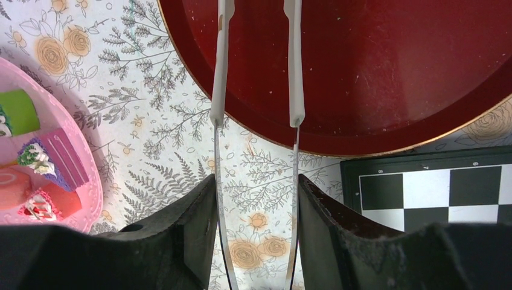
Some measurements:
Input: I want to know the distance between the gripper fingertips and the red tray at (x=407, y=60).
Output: 15.9 cm
